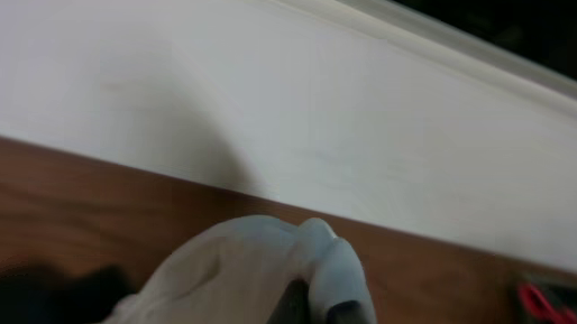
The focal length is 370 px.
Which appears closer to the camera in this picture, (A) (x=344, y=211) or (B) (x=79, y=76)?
(B) (x=79, y=76)

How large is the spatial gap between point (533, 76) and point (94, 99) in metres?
0.574

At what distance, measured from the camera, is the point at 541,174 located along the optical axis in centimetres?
55.5

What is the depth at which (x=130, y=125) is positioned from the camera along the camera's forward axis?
0.544 metres

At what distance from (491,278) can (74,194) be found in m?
0.774

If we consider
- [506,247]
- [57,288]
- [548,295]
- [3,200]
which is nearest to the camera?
[57,288]

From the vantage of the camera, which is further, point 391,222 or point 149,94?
point 391,222

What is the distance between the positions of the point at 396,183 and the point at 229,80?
0.320 m

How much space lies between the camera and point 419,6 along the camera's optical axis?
1.341 feet

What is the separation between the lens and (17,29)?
1.436ft

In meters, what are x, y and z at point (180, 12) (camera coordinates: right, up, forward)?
(-0.115, 0.160, 0.404)

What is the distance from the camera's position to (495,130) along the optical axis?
492 mm

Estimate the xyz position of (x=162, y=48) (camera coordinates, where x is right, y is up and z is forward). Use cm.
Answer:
(-14.6, 13.2, 44.1)

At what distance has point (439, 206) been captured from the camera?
644 millimetres

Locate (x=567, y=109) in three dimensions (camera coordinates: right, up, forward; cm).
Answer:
(37.4, 7.1, 45.7)

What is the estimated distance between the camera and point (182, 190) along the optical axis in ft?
2.035

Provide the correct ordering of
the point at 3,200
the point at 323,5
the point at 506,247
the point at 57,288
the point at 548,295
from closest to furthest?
the point at 323,5 < the point at 57,288 < the point at 3,200 < the point at 548,295 < the point at 506,247

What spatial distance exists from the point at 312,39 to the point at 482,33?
21.0cm

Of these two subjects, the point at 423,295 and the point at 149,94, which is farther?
the point at 423,295

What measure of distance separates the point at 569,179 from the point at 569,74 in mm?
195

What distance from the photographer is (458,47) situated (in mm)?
418

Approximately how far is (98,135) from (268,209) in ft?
0.952

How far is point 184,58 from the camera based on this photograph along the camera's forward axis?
1.474 ft
